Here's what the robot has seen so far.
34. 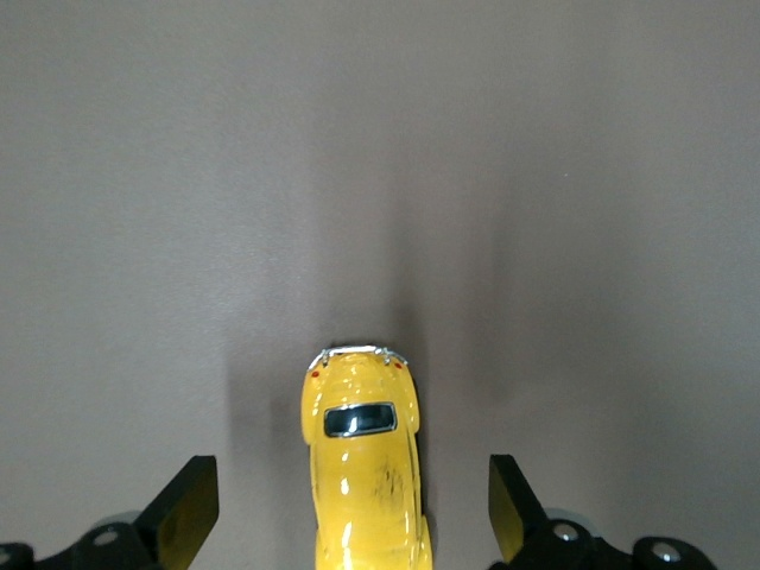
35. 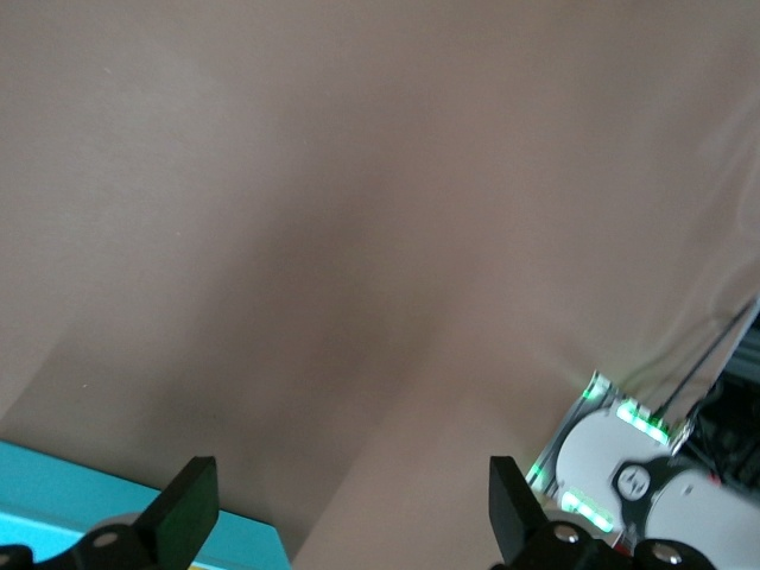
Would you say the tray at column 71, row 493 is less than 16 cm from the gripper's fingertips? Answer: Nope.
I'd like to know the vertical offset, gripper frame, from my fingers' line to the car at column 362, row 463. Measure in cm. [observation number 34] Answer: up: 0.2
